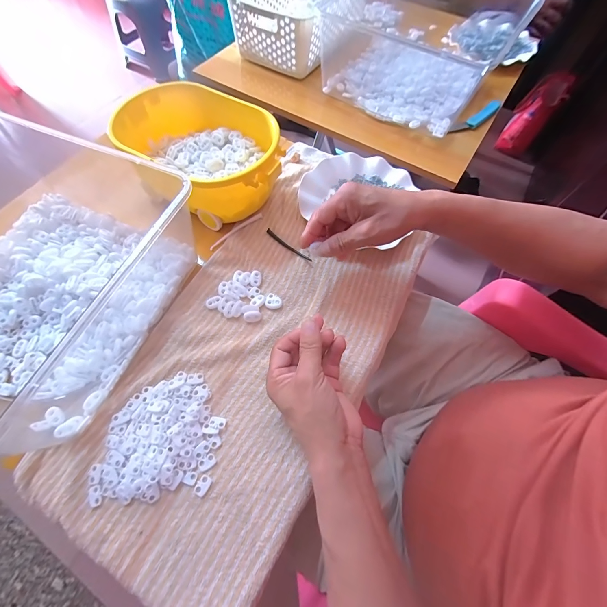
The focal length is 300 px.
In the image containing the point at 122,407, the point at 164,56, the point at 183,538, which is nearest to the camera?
the point at 183,538

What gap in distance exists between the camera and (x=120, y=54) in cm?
151.9

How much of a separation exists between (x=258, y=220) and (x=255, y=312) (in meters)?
0.160

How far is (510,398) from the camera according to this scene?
32.0 centimetres

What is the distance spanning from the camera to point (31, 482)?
1.011 ft

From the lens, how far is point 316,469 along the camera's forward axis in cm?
26.7

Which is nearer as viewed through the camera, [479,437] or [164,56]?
[479,437]

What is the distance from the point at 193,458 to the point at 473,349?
386 millimetres

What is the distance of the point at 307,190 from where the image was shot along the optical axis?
46.9 centimetres

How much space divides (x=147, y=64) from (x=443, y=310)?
68.79 inches

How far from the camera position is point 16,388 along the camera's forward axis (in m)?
0.342

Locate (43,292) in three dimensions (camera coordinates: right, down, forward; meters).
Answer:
(-0.328, -0.014, 0.369)

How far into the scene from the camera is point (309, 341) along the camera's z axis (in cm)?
30.1

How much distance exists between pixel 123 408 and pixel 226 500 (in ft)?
0.494

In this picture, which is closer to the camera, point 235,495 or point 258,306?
point 235,495

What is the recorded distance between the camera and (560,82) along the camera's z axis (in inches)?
47.25

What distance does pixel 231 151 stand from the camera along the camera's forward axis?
44.9 cm

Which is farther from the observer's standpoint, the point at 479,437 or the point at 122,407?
the point at 122,407

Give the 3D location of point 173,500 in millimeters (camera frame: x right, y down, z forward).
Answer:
(-132, 198, 311)

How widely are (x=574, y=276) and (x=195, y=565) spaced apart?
0.488 m

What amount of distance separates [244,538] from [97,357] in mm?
248

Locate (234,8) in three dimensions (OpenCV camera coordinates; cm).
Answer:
(-13.7, -58.3, 57.1)

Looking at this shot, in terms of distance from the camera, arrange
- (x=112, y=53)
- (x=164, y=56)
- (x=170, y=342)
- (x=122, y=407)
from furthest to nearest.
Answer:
(x=112, y=53)
(x=164, y=56)
(x=170, y=342)
(x=122, y=407)
